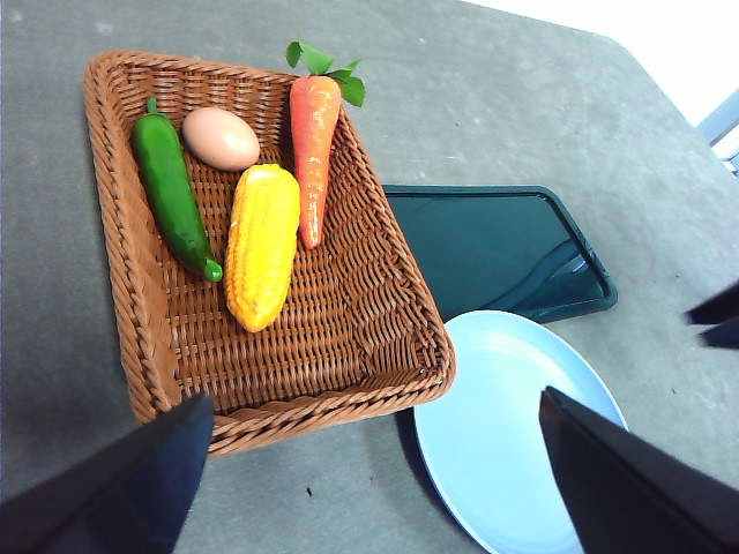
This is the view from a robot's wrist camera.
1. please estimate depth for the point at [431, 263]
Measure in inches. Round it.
19 in from the camera.
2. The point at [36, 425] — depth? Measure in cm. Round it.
Close to 28 cm.
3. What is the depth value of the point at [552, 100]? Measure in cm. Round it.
The point at [552, 100] sits about 79 cm away.
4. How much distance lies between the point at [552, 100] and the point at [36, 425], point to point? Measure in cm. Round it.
Best guess: 76 cm.
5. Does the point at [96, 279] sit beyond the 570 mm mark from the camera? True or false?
False.
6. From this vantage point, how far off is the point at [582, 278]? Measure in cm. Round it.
The camera is 56 cm from the point at [582, 278].
